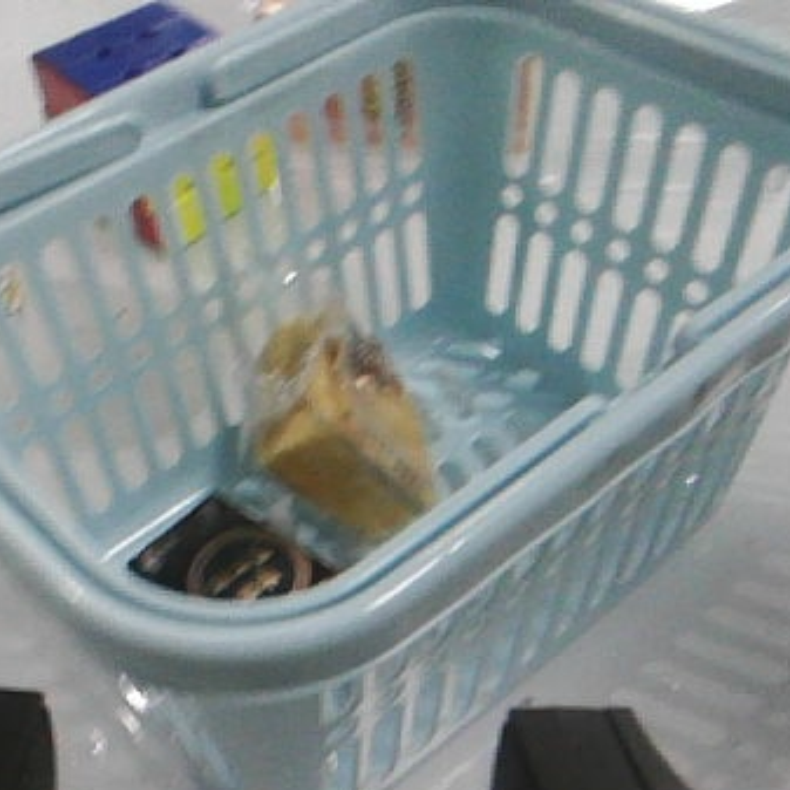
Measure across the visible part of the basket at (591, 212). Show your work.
Actual size ≈ 26.3 cm
Edges: (190, 55), (658, 564)
Size in the image = √((658 - 190)² + (564 - 55)²) = 691 px
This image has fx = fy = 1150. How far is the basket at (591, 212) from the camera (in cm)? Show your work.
Depth = focal length × actual size / size in the image = 1150 × 26.3 / 691 = 43.8 cm
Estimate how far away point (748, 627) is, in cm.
46.0
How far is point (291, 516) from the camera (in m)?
0.51
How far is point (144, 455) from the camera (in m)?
0.49
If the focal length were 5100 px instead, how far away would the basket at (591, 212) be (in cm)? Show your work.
Depth = focal length × actual size / size in the image = 5100 × 26.3 / 691 = 194.1 cm
